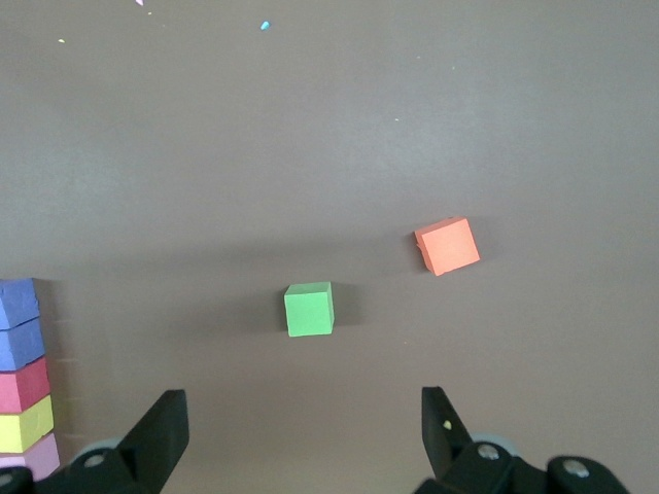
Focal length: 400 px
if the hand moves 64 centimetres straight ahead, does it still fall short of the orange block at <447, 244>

No

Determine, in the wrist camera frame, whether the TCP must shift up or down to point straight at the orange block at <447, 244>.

Up

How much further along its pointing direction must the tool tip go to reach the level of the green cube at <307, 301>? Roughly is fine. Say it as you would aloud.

Thirty-seven centimetres

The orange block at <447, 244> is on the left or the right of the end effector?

Right

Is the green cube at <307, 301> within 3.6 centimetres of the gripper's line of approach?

No

